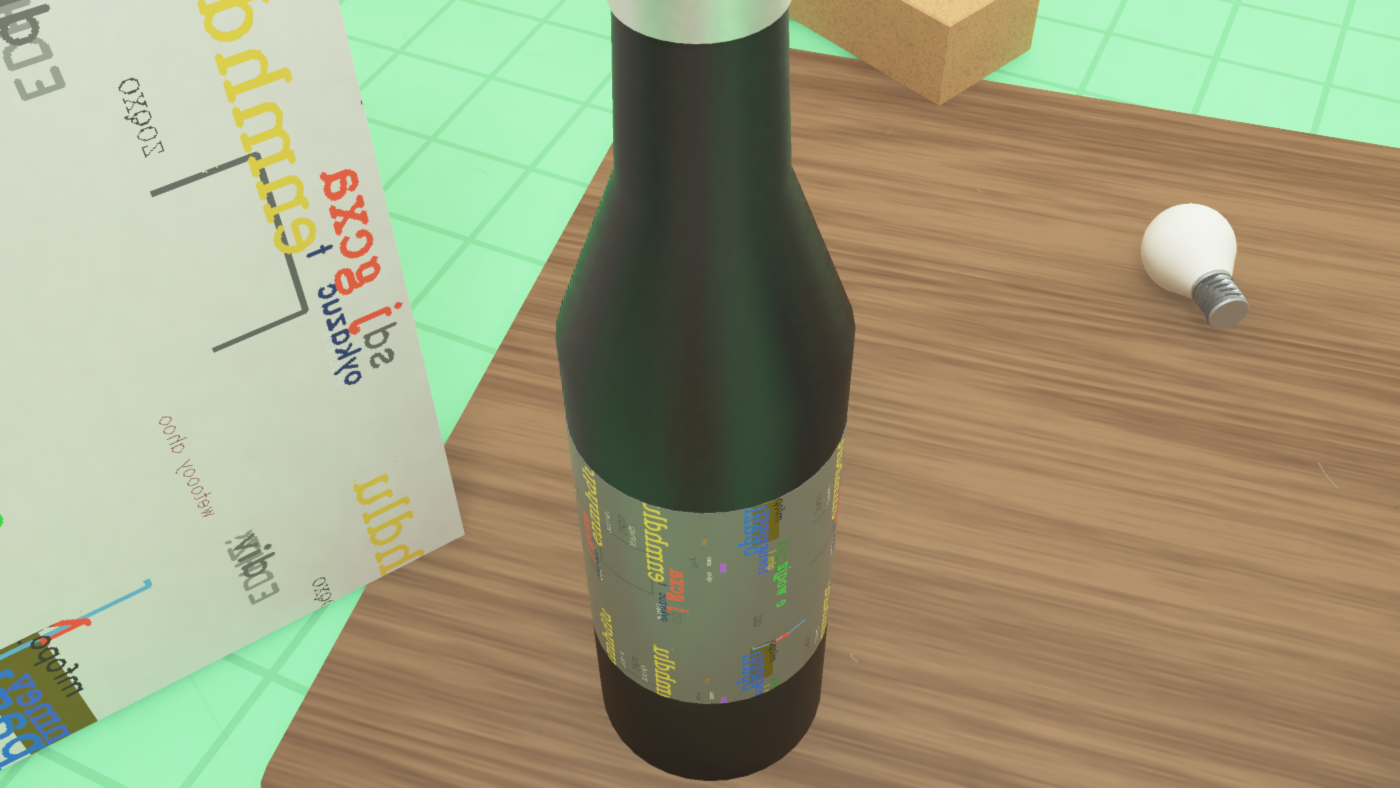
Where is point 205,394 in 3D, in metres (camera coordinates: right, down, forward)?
(-0.115, 0.000, 0.328)

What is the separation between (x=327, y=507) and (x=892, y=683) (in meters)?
0.160

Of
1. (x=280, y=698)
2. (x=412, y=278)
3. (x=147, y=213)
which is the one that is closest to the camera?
(x=147, y=213)

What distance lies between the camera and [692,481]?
272 mm

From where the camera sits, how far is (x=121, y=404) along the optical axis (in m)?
0.316

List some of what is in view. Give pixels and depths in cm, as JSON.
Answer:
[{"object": "bulb", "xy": [1196, 261], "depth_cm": 45.9}]

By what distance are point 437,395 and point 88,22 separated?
0.215m

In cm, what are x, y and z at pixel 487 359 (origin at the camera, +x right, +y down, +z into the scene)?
(-7.1, -1.2, 46.9)

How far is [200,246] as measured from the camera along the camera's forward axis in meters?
0.301

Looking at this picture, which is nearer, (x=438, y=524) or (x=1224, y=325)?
(x=438, y=524)

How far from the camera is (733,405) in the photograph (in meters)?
0.259

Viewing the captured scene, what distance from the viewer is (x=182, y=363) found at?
318mm

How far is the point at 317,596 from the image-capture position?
0.397 metres

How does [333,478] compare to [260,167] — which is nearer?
[260,167]

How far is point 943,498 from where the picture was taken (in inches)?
16.72

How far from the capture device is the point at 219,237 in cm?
30.2

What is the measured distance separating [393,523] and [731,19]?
0.224m

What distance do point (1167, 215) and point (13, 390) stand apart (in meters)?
0.351
